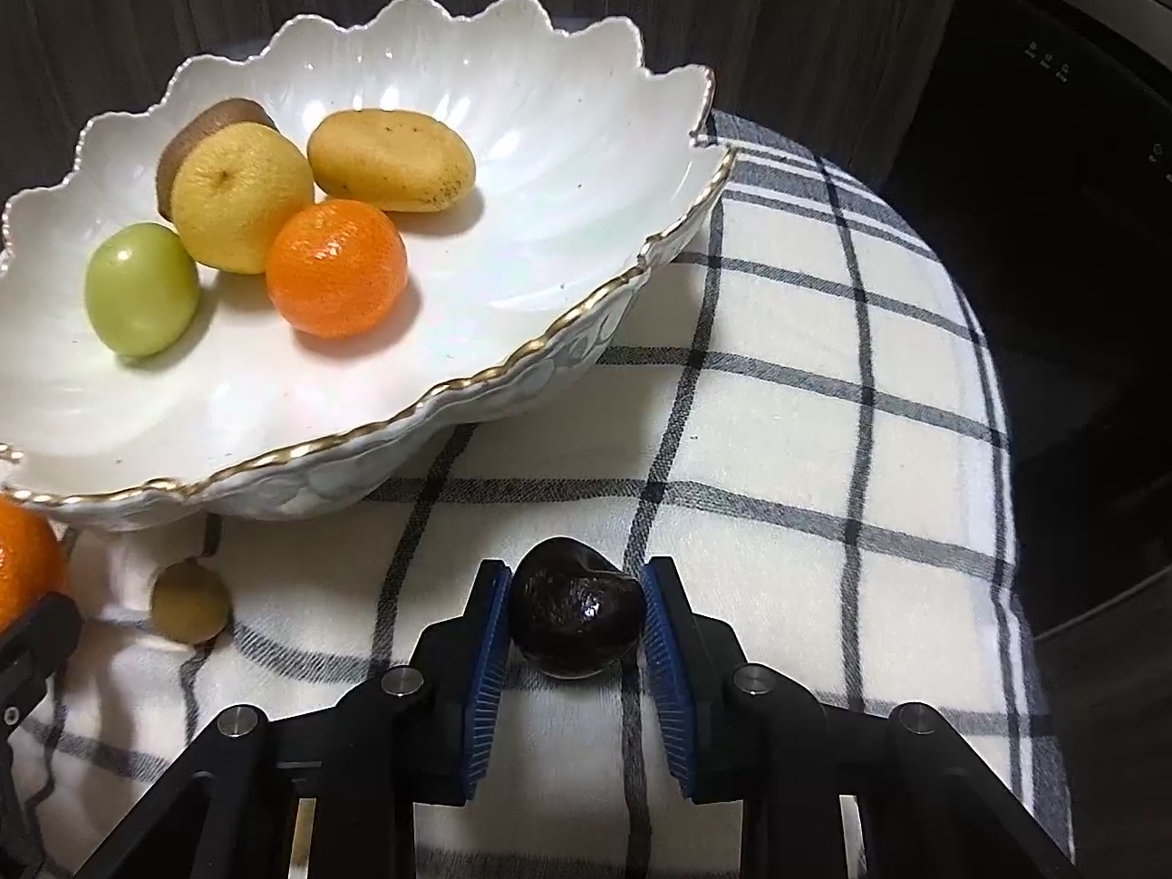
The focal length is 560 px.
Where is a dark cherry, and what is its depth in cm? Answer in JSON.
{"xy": [574, 613], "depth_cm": 10.9}
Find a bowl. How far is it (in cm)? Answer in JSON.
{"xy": [599, 175], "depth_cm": 19.6}
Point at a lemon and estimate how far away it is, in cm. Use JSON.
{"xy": [241, 183], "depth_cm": 14.0}
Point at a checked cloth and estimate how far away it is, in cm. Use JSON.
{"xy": [790, 416], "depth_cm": 17.1}
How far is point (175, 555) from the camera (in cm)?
13.4
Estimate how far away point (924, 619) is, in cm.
13.4
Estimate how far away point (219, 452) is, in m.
0.14
